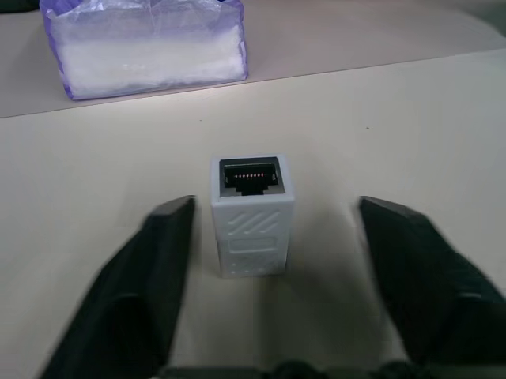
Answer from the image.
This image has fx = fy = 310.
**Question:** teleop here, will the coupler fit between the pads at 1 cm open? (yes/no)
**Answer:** No

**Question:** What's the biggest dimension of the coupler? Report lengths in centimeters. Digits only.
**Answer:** 3.5

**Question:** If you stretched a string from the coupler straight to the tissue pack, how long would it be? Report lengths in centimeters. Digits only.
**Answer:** 11.9

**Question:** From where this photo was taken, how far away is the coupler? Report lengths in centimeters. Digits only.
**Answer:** 8.0

